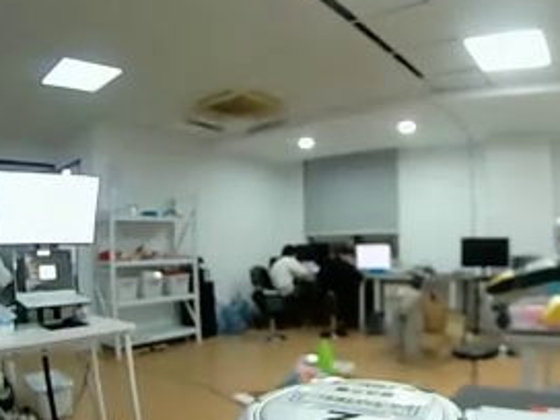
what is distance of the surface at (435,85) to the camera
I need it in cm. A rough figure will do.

381

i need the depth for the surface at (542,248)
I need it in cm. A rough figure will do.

436

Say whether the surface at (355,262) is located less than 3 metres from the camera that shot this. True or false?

False

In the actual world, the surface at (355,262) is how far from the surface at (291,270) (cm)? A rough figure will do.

83

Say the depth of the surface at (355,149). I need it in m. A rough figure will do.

5.76

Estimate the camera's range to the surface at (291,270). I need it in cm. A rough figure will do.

558

